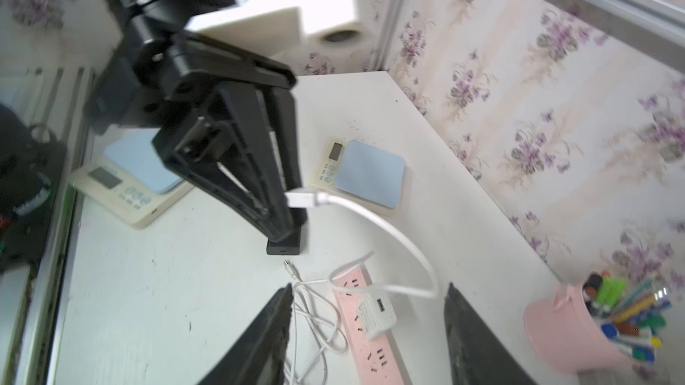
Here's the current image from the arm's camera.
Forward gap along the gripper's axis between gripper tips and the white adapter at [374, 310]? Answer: 125 mm
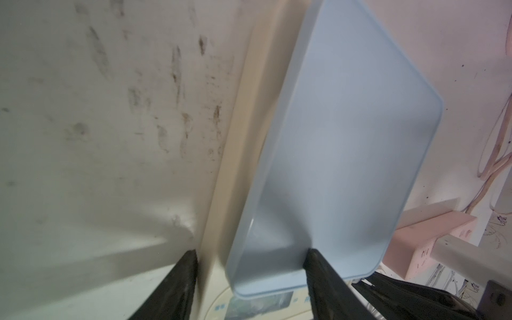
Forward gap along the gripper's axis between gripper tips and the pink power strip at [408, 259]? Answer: 62 mm
